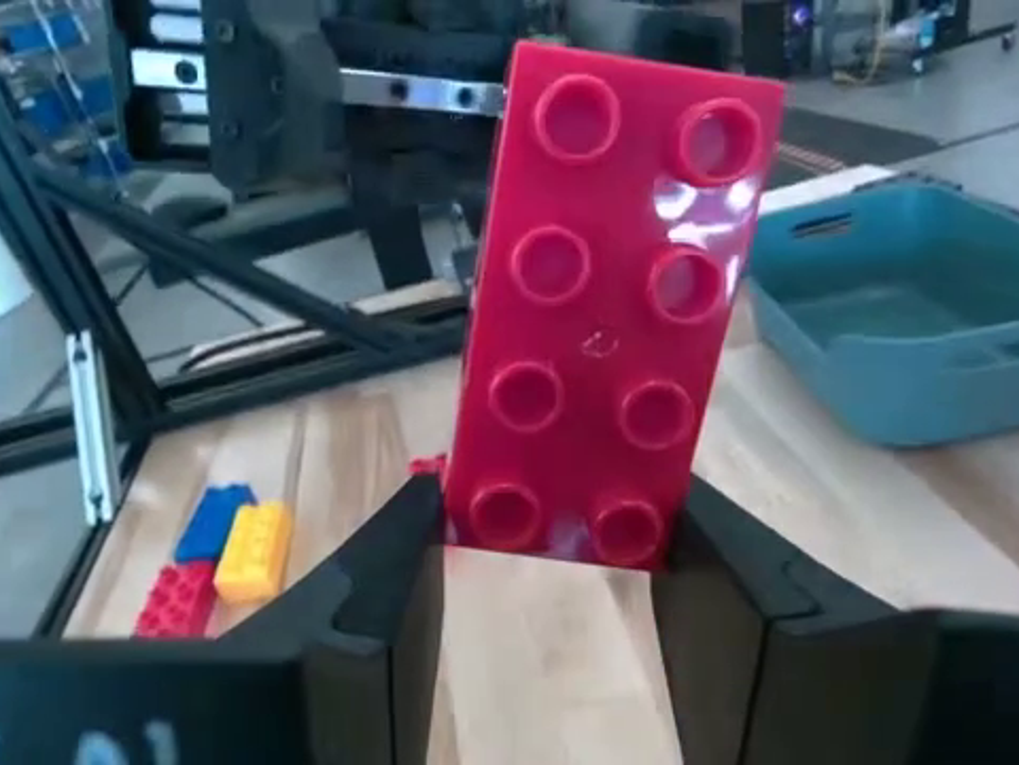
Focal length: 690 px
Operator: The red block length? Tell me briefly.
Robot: Judging from the image, the red block is about 64 millimeters long.
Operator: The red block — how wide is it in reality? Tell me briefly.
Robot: From the image, the width of the red block is estimated at 32 millimeters.
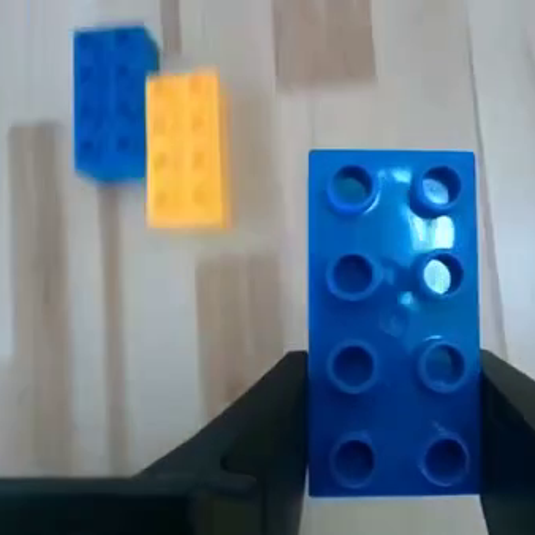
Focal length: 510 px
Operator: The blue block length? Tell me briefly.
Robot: Judging from the image, the blue block is about 61 millimeters long.
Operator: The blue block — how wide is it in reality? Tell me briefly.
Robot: From the image, the width of the blue block is estimated at 30 millimeters.
